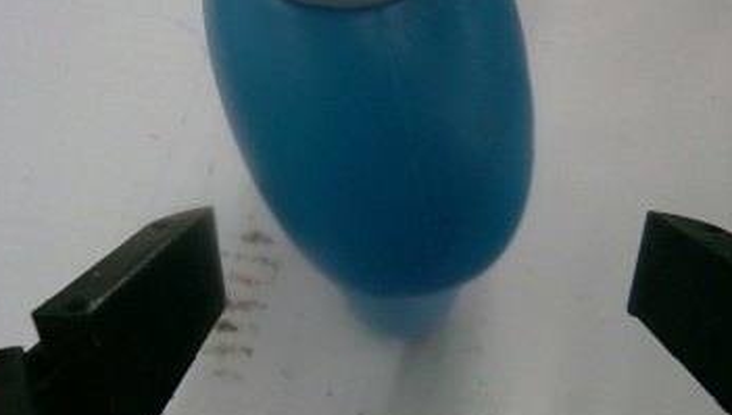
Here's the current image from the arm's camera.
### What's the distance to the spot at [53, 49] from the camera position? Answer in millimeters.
275 millimeters

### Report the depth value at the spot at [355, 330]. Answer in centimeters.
21 centimeters

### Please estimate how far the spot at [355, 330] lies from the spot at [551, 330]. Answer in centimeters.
9 centimeters

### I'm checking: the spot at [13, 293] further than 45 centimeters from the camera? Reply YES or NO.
NO

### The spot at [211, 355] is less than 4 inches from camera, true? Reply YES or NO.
NO

